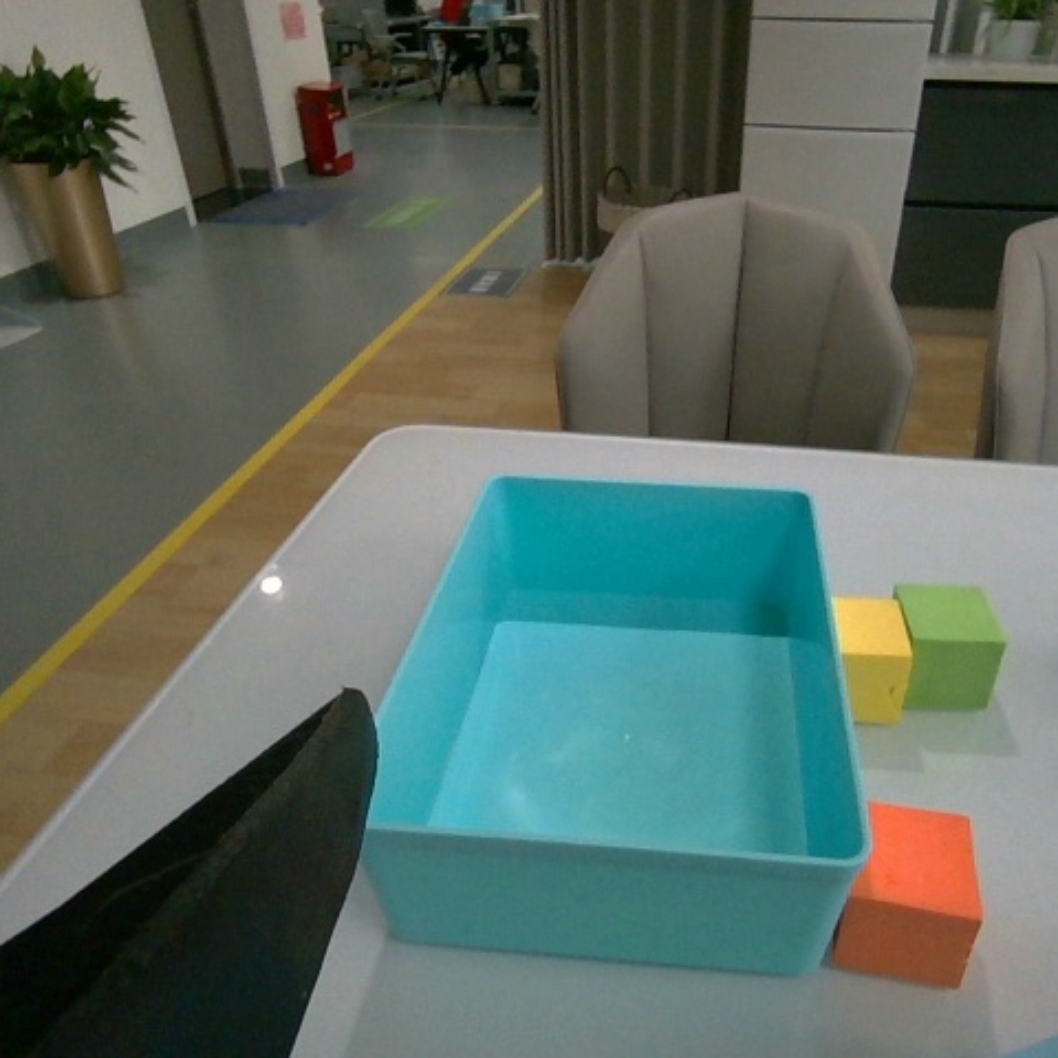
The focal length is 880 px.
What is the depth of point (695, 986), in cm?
43.2
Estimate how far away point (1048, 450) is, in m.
1.017
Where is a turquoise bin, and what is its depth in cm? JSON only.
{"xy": [622, 776], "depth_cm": 54.4}
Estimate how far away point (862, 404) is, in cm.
99.3
